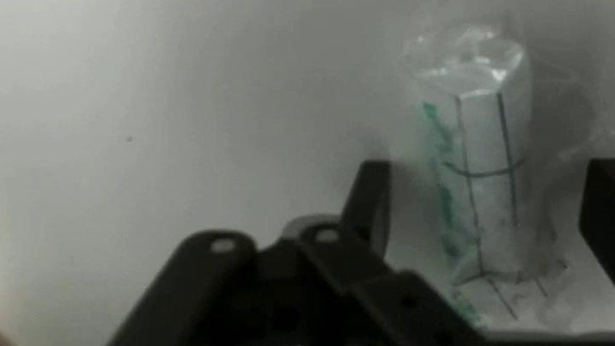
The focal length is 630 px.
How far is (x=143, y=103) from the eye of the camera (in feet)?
0.479

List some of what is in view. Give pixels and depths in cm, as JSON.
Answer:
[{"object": "white table", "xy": [51, 61], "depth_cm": 14.1}]

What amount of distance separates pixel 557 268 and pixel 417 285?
90 millimetres

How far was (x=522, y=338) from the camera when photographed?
94 mm

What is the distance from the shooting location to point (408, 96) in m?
0.148

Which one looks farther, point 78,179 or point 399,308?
point 78,179

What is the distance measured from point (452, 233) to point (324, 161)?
1.54 inches

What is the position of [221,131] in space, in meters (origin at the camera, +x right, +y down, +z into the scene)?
(-0.020, -0.010, 0.150)

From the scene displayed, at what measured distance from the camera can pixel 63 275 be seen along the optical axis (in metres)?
0.167

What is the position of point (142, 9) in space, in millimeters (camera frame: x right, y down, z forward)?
(-34, -35, 136)

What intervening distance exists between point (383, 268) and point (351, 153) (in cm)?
5.1

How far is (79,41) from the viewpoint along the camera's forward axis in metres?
0.139

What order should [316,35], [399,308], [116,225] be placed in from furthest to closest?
[116,225], [316,35], [399,308]

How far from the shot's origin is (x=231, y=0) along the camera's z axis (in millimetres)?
136

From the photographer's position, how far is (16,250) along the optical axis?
0.163 meters

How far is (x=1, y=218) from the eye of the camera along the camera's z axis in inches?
6.23

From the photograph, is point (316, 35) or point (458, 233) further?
point (458, 233)

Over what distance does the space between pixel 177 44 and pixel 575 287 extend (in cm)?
12.8
